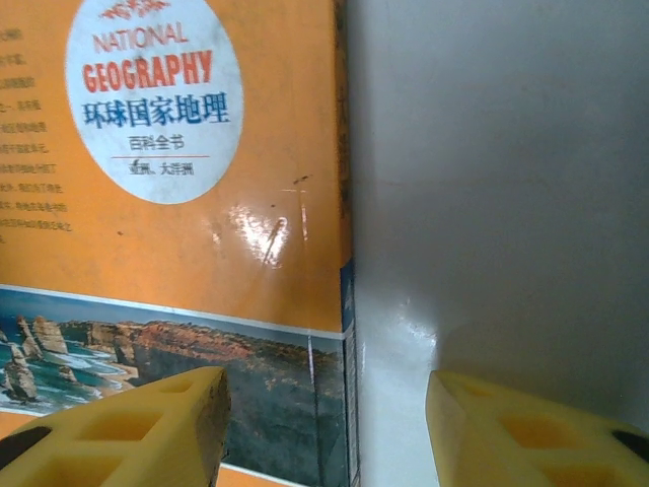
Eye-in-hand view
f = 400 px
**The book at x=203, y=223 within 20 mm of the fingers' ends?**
no

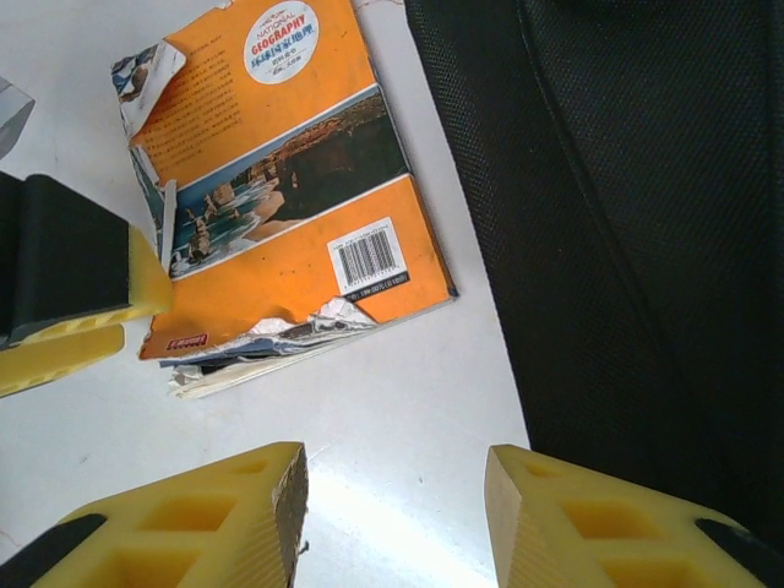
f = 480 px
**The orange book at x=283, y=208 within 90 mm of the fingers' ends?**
no

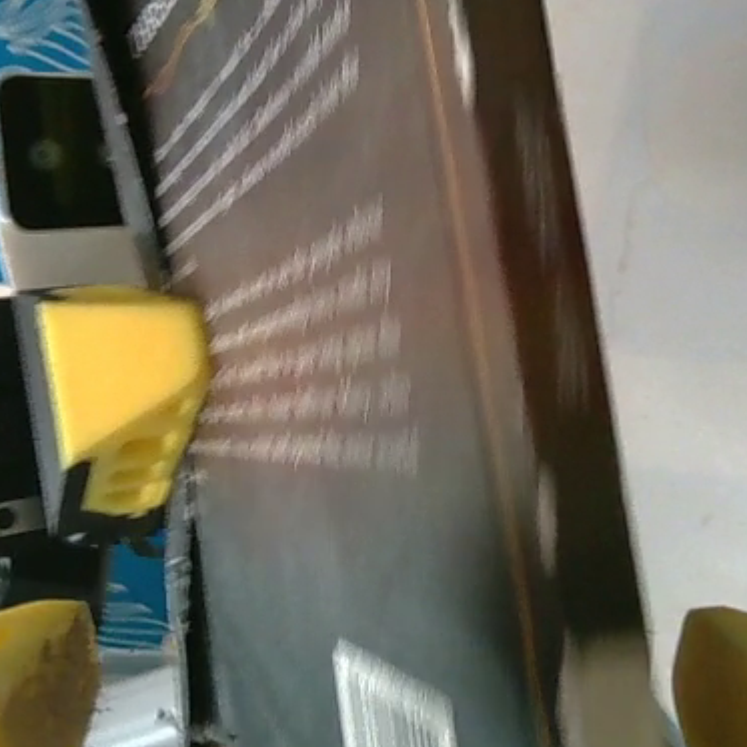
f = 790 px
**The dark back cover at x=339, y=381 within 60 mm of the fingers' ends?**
yes

